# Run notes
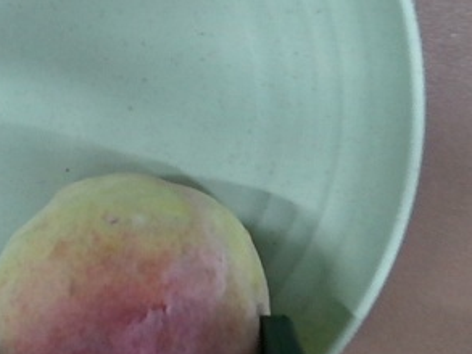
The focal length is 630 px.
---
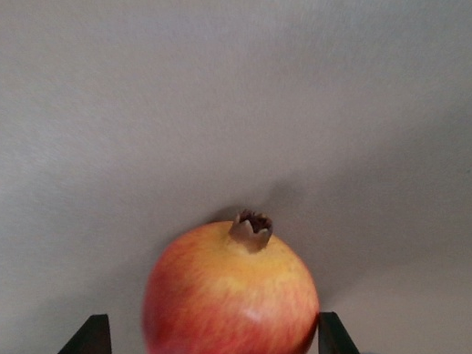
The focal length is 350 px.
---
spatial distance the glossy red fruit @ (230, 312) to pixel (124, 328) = 10.1 centimetres
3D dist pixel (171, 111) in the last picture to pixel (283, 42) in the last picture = 5.9 centimetres
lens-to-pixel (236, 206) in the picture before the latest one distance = 18.2 centimetres
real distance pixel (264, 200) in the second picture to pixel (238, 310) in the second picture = 6.6 centimetres
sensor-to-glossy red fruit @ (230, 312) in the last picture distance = 12.0 centimetres
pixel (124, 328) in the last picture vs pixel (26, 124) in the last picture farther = pixel (124, 328) in the last picture
